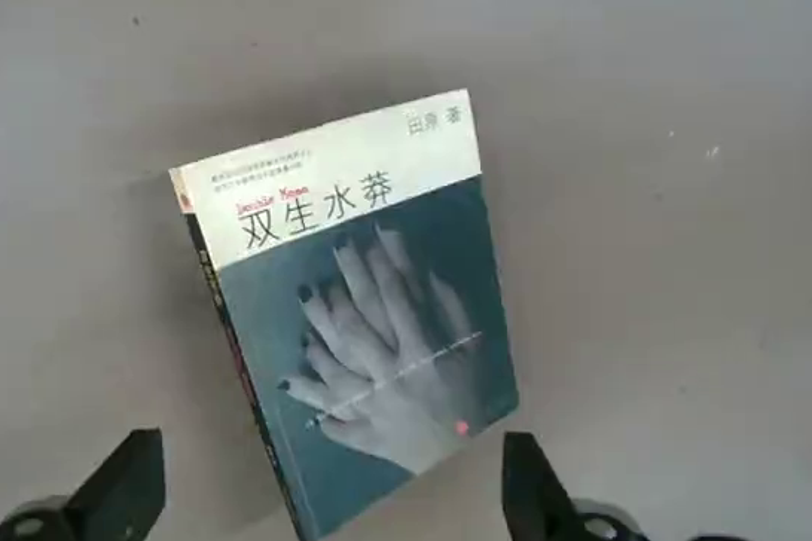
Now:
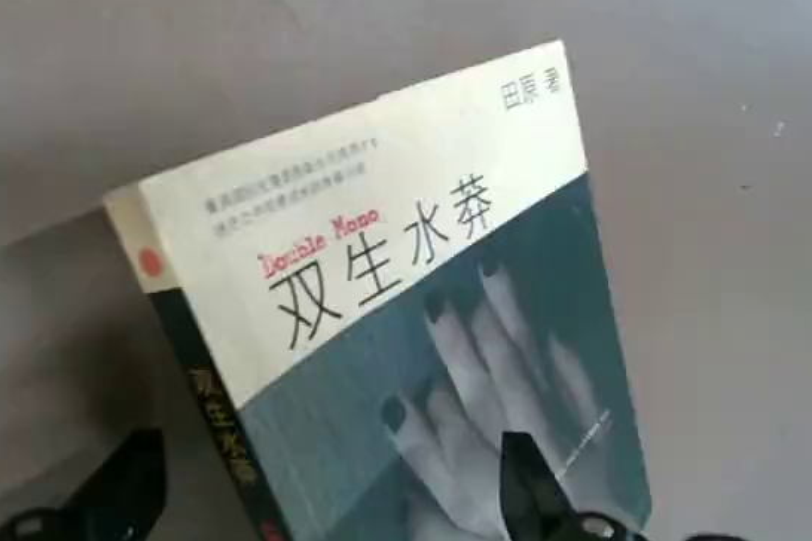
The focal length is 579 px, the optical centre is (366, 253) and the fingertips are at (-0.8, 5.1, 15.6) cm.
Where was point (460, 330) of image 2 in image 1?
[357, 257]
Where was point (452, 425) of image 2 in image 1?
[344, 308]
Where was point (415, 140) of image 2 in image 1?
[338, 150]
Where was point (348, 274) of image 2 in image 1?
[286, 217]
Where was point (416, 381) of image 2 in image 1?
[322, 279]
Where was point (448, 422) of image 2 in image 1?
[341, 306]
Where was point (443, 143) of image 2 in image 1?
[358, 152]
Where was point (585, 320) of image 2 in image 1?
[466, 267]
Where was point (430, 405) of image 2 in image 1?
[330, 294]
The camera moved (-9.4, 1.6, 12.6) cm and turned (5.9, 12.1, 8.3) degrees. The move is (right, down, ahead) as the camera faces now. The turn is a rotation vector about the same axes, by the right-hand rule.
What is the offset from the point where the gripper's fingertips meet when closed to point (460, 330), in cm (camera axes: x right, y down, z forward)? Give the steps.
Same point in image 1: (357, 257)
Lens distortion: small
Corrected for the turn = (357, 257) rotated by (-5.9, -12.1, -8.3) degrees = (237, 328)
Parallax in x = 237 - 460 = -223 px
Pixels from centre = 237 - 366 = -129 px
Depth = (focal length × move right - pixels from centre × move ahead) / parallax = (579 × (-9.4) - (-129) × 12.6) / (-223) = (-5442.6 - (-1625.4)) / (-223) = -3817.2 / (-223) = 17.1 cm
Right of the camera = (x - centre x) × depth / focal length = (460 - 366) × 17.1 / 579 = 2.8 cm
Down from the camera = (y - centre y) × depth / focal length = (330 - 253) × 17.1 / 579 = 2.3 cm
Offset = (right, down, depth) - fingertips = (2.8, 2.3, 17.1) - (-0.8, 5.1, 15.6) = (3.6, -2.8, 1.5) cm
Would closing now pinch that exact spot? no
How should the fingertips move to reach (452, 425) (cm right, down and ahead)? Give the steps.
Same point in image 1: (344, 308)
Lens distortion: small
Corrected for the turn = (344, 308) rotated by (-5.9, -12.1, -8.3) degrees = (231, 383)
Parallax in x = 231 - 452 = -221 px
Pixels from centre = 231 - 366 = -135 px
Depth = (focal length × move right - pixels from centre × move ahead) / parallax = (579 × (-9.4) - (-135) × 12.6) / (-221) = (-5442.6 - (-1701)) / (-221) = -3741.6 / (-221) = 16.9 cm
Right of the camera = (x - centre x) × depth / focal length = (452 - 366) × 16.9 / 579 = 2.5 cm
Down from the camera = (y - centre y) × depth / focal length = (425 - 253) × 16.9 / 579 = 5.0 cm
Offset = (right, down, depth) - fingertips = (2.5, 5.0, 16.9) - (-0.8, 5.1, 15.6) = (3.3, -0.1, 1.3) cm
Would closing now pinch that exact spot? maybe
